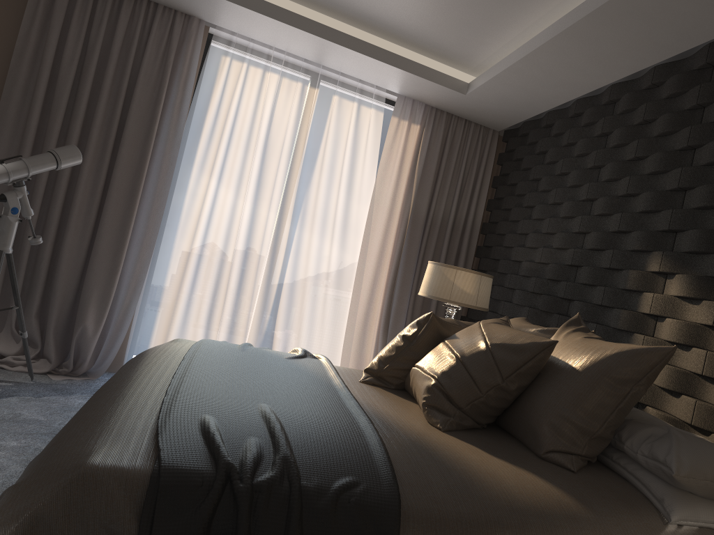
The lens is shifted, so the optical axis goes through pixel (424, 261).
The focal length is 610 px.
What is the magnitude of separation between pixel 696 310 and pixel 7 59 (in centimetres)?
423

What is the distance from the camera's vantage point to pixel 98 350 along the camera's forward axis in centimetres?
406

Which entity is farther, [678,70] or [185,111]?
[185,111]

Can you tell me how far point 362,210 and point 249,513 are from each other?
12.0ft

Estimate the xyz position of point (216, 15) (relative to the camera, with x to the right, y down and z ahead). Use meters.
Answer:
(-1.38, -1.63, 4.06)

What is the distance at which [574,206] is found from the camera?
3724 millimetres

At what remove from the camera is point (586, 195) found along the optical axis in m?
3.60

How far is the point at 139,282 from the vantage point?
162 inches

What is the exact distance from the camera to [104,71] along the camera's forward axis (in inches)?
158

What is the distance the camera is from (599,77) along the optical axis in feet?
11.8

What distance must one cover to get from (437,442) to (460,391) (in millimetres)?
285

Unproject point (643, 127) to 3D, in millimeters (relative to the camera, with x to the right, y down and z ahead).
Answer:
(1170, -712, 3268)

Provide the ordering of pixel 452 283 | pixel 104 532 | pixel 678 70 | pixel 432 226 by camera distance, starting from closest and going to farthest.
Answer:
pixel 104 532 < pixel 678 70 < pixel 452 283 < pixel 432 226

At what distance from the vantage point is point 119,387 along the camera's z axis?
194 centimetres

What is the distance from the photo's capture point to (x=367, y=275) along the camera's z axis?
16.0 feet

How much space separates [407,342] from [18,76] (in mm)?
3074

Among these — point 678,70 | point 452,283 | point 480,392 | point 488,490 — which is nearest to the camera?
point 488,490

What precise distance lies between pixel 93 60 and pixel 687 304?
12.4 feet

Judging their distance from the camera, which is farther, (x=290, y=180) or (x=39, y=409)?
(x=290, y=180)

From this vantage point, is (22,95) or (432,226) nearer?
(22,95)

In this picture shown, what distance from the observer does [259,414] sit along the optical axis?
175cm

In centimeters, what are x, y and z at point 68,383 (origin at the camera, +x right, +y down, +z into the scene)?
(-216, 74, 373)

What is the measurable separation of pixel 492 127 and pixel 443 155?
0.51m
